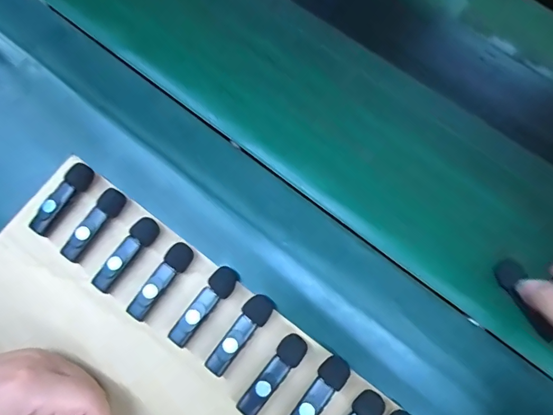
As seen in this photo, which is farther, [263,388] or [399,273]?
[399,273]

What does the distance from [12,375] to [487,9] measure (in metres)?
1.063

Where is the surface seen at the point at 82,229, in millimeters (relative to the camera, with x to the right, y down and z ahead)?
(-149, 17, 308)

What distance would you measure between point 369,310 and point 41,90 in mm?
347

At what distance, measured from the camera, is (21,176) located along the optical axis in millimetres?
420

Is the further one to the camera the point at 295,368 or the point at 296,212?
the point at 296,212

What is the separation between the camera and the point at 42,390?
0.763 ft

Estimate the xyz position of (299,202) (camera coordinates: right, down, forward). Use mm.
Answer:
(19, -4, 345)

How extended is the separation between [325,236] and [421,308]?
0.292 ft

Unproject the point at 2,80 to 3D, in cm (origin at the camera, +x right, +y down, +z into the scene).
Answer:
(-25.0, -11.6, 36.7)

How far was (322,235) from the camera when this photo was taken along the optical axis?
1.092ft

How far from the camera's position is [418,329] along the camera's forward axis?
309mm

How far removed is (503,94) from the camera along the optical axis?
1.098 meters

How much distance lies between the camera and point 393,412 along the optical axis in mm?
286

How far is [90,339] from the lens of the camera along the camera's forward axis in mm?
355

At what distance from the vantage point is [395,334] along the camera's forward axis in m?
0.308

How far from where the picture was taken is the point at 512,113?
1.116 meters

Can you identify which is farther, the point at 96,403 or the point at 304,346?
the point at 304,346

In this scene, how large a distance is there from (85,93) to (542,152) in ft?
3.813

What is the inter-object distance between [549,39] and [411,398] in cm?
94.5

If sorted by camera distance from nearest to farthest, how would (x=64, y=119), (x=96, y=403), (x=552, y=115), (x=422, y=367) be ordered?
1. (x=96, y=403)
2. (x=422, y=367)
3. (x=64, y=119)
4. (x=552, y=115)

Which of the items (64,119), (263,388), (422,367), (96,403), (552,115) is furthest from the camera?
(552,115)

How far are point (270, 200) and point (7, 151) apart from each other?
10.80 inches
